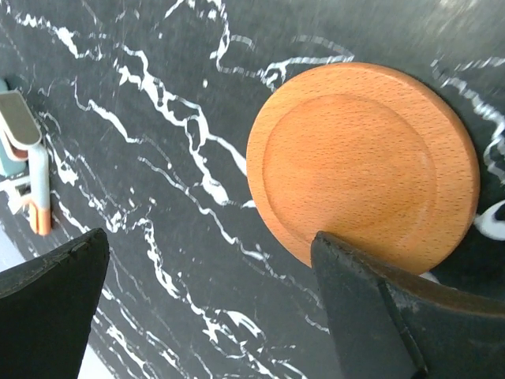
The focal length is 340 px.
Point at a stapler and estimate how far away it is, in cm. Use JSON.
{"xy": [10, 136], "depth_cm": 31.5}
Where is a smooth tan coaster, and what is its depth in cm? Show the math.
Location: (364, 169)
Endpoints: (247, 157), (478, 175)
Span in pixels = √((478 − 247)² + (175 − 157)²) = 232 px
True span ≈ 8.4 cm
Distance from the camera = focal length × true span / span in pixels = 340 × 8.4 / 232 = 12.3 cm
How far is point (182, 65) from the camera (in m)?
0.180
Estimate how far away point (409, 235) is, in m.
0.119
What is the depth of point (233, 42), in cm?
15.4
